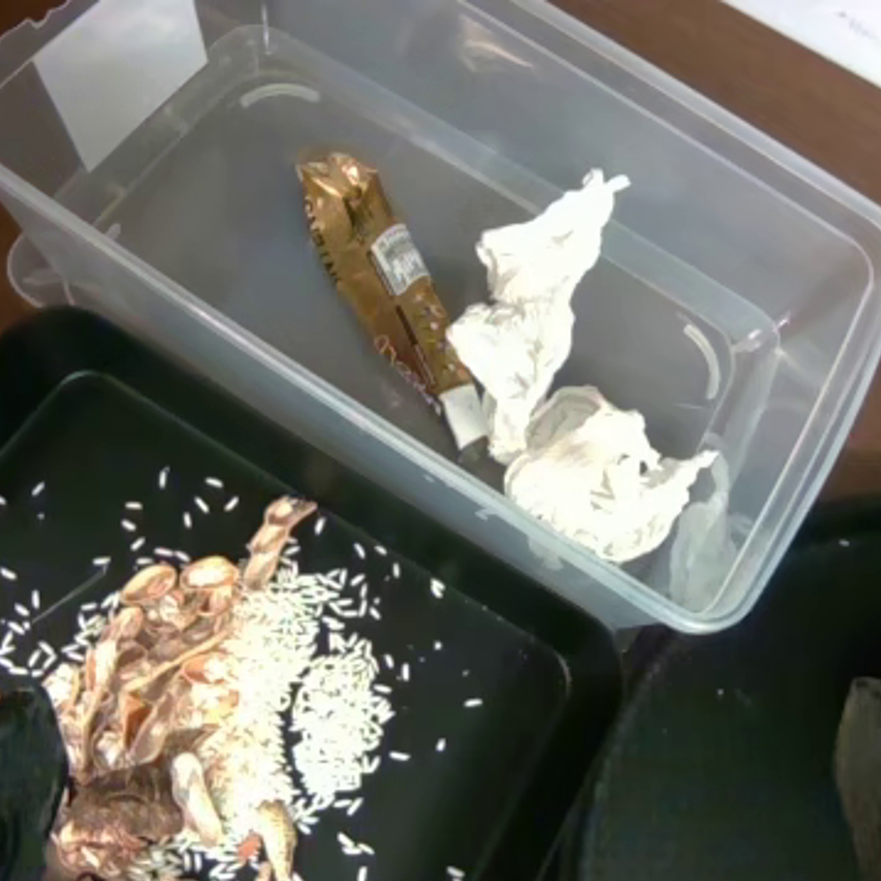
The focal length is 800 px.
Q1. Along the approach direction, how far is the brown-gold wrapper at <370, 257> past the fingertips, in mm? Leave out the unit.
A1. 286

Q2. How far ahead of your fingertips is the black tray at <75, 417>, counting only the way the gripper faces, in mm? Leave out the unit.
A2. 233

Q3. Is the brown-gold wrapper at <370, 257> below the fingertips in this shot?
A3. no

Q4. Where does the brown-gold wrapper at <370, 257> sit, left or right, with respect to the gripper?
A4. left

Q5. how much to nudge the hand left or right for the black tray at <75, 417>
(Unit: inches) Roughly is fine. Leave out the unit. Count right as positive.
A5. -6

